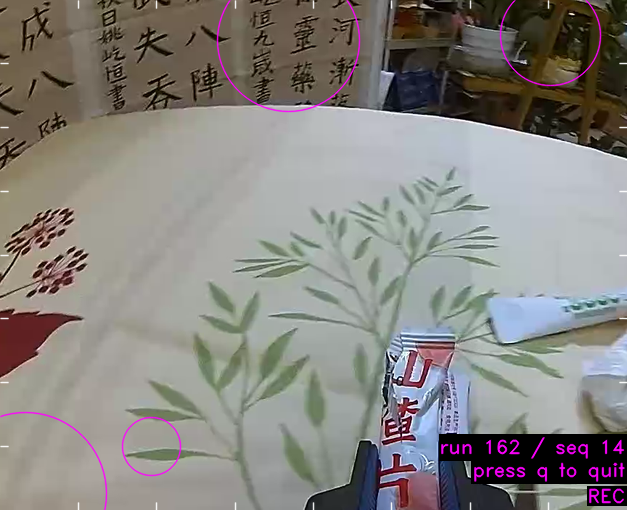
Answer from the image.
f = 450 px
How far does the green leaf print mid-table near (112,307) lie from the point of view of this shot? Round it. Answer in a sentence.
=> Along the camera's viewing axis, the green leaf print mid-table near (112,307) is 20 cm out.
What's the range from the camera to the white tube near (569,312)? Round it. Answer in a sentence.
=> The z-distance from the camera to the white tube near (569,312) is 17 cm.
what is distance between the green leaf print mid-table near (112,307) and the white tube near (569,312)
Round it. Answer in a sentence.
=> Going straight from the green leaf print mid-table near (112,307) to the white tube near (569,312) covers 21 cm.
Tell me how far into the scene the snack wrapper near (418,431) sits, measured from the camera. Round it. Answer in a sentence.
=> The snack wrapper near (418,431) sits 11 cm from the camera.
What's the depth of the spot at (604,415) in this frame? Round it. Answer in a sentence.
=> Relative to the camera, the spot at (604,415) sits at a depth of 13 cm.
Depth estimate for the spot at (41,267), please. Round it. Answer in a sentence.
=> Measured from the camera, the spot at (41,267) is 23 cm away.
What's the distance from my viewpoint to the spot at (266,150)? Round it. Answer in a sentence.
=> The image puts the spot at (266,150) at a depth of 33 cm.
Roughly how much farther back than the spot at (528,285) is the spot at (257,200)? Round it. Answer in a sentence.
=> Subtracting the depth of the spot at (528,285) from that of the spot at (257,200) gives 7 cm.
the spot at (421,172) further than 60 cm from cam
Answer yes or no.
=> No
